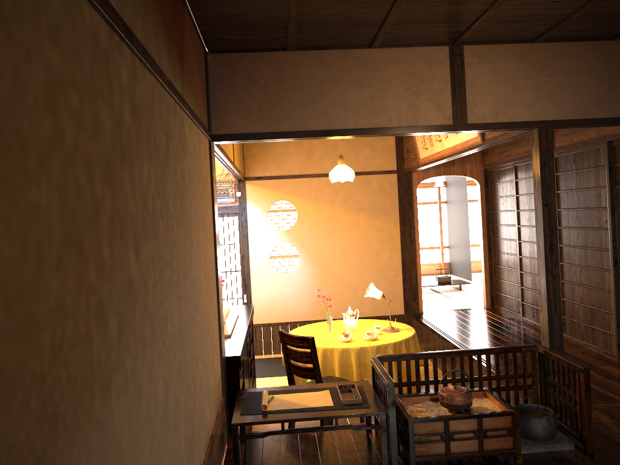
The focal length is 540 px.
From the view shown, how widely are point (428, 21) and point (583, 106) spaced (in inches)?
54.1

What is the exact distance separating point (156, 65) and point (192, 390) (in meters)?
1.39

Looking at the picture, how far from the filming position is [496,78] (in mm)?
3727

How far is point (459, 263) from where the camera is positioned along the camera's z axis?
37.0 feet

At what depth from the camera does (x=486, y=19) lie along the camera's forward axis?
10.5 ft

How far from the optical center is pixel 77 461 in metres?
1.04

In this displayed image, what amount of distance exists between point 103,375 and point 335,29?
2634 millimetres

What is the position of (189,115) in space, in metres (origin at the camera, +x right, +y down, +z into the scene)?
(-0.60, -0.50, 2.65)

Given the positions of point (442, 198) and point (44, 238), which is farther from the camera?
point (442, 198)

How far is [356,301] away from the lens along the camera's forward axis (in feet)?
24.9

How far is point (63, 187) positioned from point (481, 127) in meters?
3.19

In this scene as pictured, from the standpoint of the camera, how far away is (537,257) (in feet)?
12.6

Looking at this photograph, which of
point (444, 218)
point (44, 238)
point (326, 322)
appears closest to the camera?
point (44, 238)

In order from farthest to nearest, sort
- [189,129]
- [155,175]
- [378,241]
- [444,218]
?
[444,218], [378,241], [189,129], [155,175]

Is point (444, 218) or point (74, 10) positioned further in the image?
point (444, 218)

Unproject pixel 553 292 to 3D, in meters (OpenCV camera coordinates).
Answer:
(1.70, 0.53, 3.74)

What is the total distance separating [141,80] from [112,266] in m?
0.70

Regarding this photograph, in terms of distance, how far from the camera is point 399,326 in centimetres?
569

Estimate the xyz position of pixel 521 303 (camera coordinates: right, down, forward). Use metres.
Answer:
(2.65, 1.09, 6.75)

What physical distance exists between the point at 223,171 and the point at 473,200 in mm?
6647

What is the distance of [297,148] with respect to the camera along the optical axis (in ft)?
24.7

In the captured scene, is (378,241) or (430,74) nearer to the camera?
(430,74)

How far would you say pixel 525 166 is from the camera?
21.3 feet
